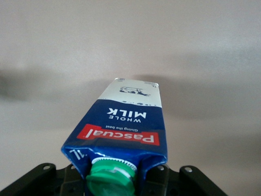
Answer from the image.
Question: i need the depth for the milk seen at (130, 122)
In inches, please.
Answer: Looks like 5in.

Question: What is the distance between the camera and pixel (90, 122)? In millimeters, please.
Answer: 119mm, roughly.

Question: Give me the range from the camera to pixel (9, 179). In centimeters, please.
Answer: The camera is 45cm from pixel (9, 179).

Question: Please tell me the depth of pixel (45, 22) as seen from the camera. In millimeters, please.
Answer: About 343mm from the camera.

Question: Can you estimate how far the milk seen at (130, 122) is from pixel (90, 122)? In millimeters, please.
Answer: 30mm

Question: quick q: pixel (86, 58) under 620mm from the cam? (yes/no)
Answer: Yes

